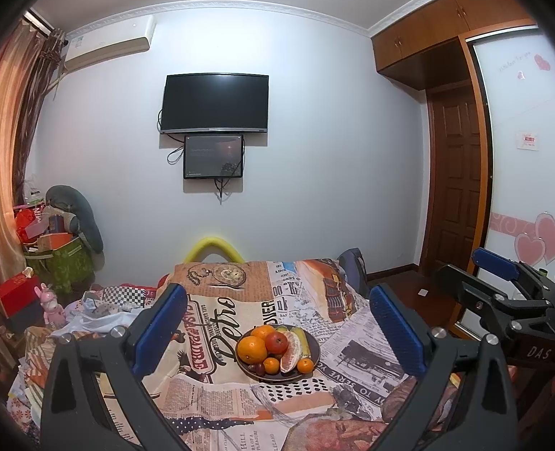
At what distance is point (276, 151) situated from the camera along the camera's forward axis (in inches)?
60.03

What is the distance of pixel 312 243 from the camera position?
5.751 feet

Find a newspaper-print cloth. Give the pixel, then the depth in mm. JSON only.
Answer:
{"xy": [221, 389], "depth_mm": 345}

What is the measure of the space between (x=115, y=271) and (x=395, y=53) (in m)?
2.93

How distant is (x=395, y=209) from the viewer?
1940 millimetres

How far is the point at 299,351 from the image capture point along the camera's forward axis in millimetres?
408

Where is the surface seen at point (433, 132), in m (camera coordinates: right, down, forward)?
(1.613, -0.952, 1.719)

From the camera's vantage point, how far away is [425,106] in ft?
5.66

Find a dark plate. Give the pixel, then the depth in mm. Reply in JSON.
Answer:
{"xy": [314, 352], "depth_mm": 445}

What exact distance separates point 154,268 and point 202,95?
127.8 cm

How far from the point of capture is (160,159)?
131.8 cm

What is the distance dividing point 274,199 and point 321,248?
569mm

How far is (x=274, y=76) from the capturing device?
4.559ft

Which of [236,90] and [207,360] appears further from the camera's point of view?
[236,90]

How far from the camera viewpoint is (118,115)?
1.15 meters

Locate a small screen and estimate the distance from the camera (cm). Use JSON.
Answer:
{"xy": [213, 156], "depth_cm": 134.3}

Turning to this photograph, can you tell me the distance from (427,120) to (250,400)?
262.0 centimetres

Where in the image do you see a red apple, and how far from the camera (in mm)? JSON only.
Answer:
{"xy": [277, 341], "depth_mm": 410}

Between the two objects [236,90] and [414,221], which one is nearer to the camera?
[236,90]

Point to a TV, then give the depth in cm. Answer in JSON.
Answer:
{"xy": [215, 103], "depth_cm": 127.4}

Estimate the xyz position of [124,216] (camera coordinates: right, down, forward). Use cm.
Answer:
(-109.4, -6.2, 131.5)

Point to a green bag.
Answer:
[59,263]

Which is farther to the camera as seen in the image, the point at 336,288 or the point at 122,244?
the point at 122,244
